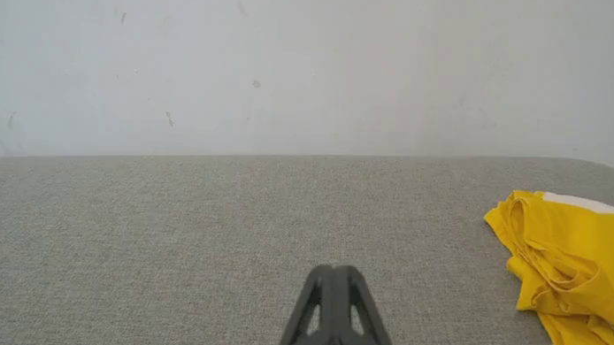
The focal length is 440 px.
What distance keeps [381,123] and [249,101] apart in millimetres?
177

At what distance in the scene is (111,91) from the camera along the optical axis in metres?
0.61

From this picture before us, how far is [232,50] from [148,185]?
0.23 m

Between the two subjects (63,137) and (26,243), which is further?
(63,137)

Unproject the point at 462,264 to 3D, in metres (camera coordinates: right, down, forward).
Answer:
(0.108, 0.064, 0.294)

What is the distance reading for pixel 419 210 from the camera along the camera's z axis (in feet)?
1.18

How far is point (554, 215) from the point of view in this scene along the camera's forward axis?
298 millimetres

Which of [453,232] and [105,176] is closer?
[453,232]

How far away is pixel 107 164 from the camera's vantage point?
0.47m

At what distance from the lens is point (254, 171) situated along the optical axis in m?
0.44

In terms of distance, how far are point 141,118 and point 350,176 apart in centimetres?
34.0

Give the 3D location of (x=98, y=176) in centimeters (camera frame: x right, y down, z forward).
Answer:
(-20.0, 0.5, 43.5)

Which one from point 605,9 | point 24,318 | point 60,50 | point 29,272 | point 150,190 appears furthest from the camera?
point 60,50

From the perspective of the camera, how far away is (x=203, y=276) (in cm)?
28.5

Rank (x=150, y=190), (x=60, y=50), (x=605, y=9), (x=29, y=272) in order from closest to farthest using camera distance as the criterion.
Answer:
(x=29, y=272)
(x=150, y=190)
(x=605, y=9)
(x=60, y=50)

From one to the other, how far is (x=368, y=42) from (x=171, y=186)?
297 millimetres

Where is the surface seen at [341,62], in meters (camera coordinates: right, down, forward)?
(0.043, -0.137, 0.561)

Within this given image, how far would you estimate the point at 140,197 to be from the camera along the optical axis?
387 millimetres

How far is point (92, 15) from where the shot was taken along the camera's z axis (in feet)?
1.85

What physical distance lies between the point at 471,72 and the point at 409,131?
0.11m

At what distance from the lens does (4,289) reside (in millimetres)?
279

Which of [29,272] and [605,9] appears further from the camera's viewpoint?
[605,9]

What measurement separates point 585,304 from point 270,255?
7.75 inches
